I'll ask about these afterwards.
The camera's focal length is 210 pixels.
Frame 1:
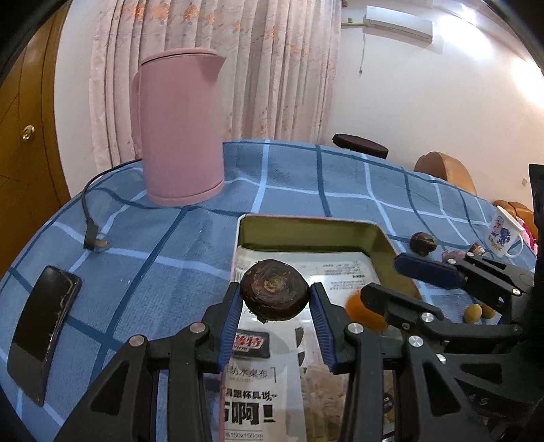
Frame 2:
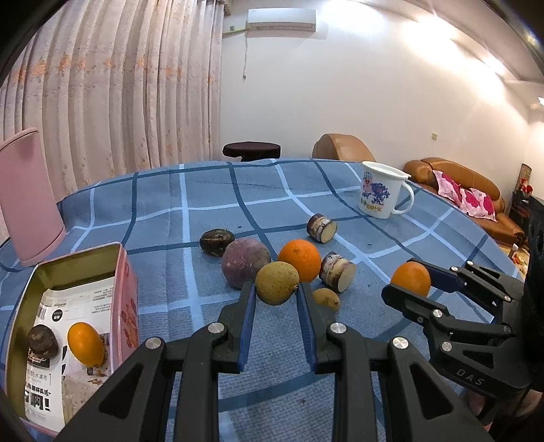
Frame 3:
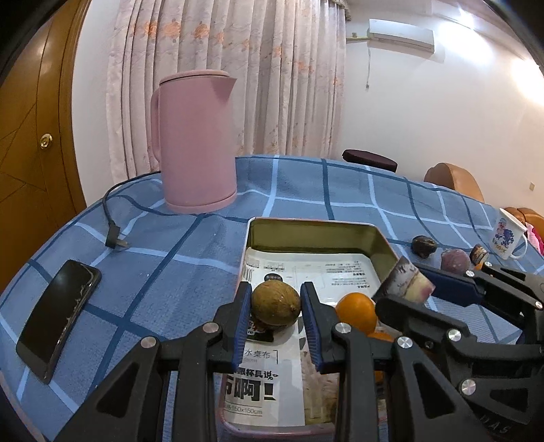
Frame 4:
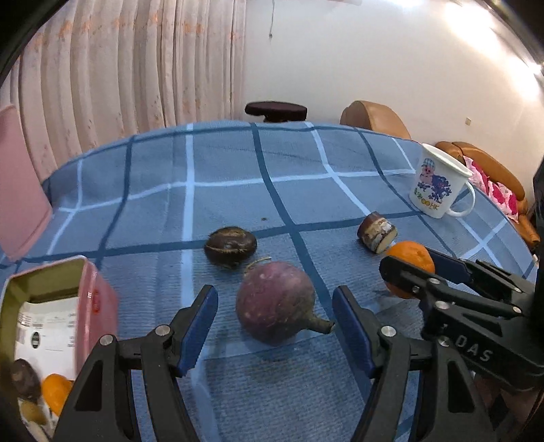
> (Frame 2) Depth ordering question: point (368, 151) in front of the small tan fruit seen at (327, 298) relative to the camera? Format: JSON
{"estimate": false}
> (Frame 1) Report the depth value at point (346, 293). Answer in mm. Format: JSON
{"estimate_mm": 189}
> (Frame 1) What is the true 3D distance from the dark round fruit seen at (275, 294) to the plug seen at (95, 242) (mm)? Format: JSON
{"estimate_mm": 230}
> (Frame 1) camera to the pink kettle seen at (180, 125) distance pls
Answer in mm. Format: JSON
{"estimate_mm": 225}
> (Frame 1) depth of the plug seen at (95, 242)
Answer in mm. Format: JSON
{"estimate_mm": 183}
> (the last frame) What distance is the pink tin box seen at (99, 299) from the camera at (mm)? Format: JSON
{"estimate_mm": 105}
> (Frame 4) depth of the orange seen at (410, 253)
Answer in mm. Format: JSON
{"estimate_mm": 129}
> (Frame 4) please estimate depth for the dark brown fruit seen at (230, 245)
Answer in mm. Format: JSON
{"estimate_mm": 160}
